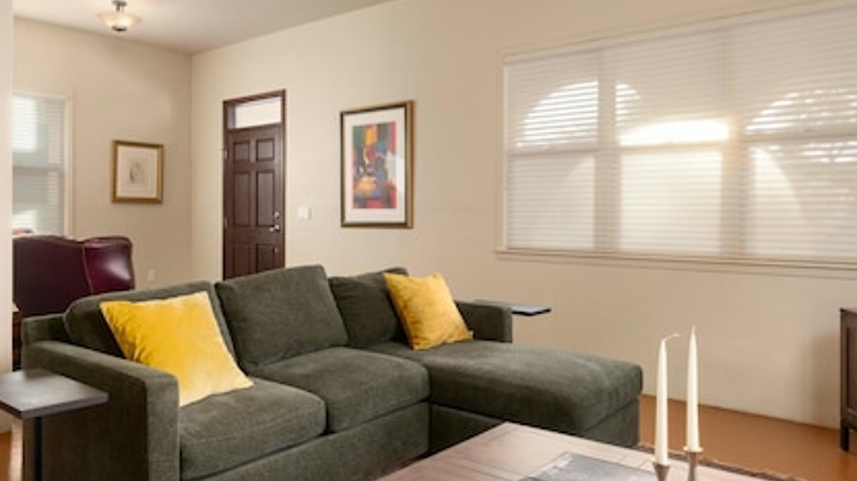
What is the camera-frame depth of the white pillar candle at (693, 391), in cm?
132.6
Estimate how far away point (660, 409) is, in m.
1.35
